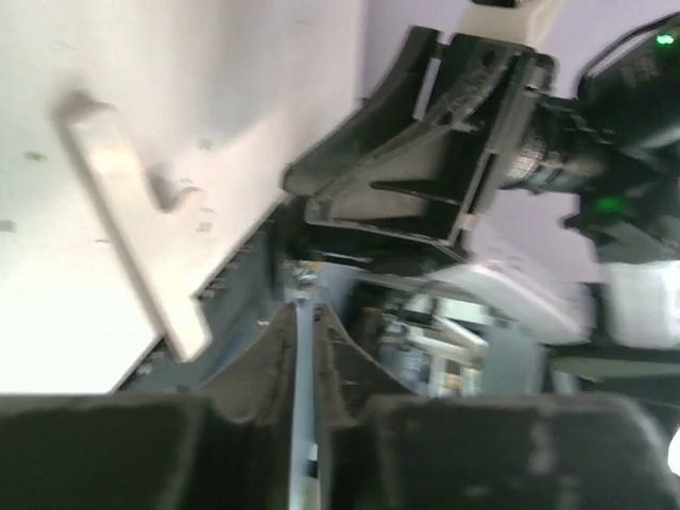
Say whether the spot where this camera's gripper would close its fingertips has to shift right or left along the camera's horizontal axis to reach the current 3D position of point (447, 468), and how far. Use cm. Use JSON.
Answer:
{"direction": "right", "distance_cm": 1.9}

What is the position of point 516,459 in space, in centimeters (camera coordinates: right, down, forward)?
(1.2, 1.4, 3.1)

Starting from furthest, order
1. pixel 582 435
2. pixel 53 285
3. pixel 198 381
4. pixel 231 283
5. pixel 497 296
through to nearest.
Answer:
pixel 497 296 → pixel 231 283 → pixel 198 381 → pixel 53 285 → pixel 582 435

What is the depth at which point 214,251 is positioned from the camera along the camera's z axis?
0.27 metres

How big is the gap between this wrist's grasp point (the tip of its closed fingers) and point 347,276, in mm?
605

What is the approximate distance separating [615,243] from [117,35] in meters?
0.31

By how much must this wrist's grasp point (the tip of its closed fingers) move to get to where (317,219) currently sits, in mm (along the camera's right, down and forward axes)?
(0, -36, 82)

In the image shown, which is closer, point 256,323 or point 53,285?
point 53,285

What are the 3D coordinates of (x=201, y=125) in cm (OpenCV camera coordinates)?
(-7.3, -6.7, 23.4)

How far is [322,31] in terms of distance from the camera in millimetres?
399

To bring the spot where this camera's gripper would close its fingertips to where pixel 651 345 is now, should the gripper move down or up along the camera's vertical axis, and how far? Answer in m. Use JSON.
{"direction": "down", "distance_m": 0.071}

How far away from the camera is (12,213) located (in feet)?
0.44

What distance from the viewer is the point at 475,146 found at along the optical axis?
0.23m

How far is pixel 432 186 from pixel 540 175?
77 mm

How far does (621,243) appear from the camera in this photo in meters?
0.31

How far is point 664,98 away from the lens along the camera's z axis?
24.0cm

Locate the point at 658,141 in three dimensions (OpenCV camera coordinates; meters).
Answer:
(0.172, -0.061, 0.258)

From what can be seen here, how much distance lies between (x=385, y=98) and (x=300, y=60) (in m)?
0.13

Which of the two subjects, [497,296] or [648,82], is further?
[497,296]

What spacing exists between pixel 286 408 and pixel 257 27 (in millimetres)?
267

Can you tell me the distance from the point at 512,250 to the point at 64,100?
405mm

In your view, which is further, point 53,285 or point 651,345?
point 651,345

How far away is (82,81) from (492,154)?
0.19 m

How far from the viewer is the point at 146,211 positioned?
192mm

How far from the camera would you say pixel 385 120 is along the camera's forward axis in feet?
0.87

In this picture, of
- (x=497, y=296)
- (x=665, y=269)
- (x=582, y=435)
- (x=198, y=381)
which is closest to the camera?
(x=582, y=435)

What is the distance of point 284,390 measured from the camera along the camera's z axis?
0.08 m
